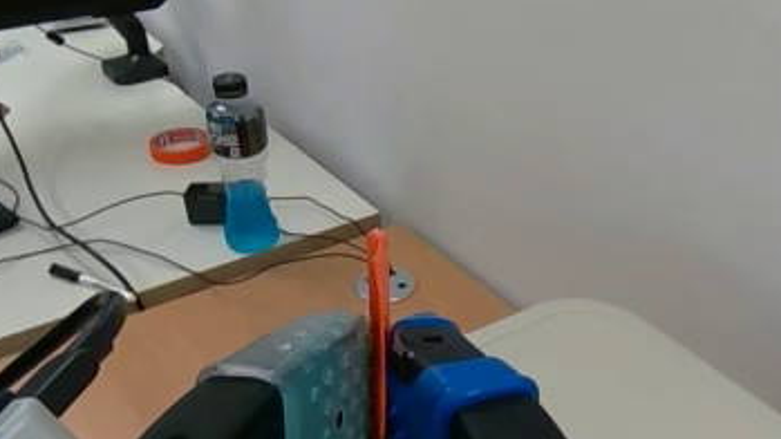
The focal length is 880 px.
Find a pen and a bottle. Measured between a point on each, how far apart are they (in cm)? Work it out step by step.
Pen: pixel (59, 272), depth ≈ 107.9 cm
Bottle: pixel (233, 119), depth ≈ 102.7 cm
Gap across the image ≈ 29.0 cm
Depth gap = 107.9 - 102.7 = 5.2 cm
Total distance = √(gap across the image² + depth gap²) = √(29.0² + 5.2²) = 29.5 cm
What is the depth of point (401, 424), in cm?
11.9
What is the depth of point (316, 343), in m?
0.11
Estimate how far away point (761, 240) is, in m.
0.72
